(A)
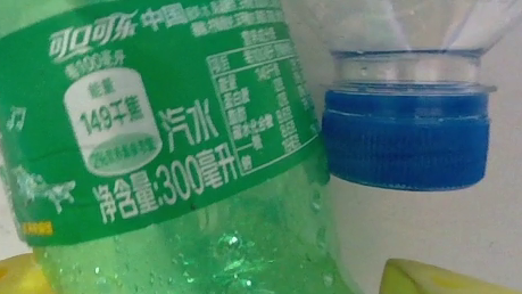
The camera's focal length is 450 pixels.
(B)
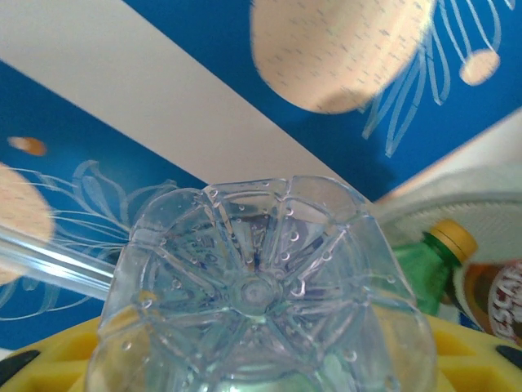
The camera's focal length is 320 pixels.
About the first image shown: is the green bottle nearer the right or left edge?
left
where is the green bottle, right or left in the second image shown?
right
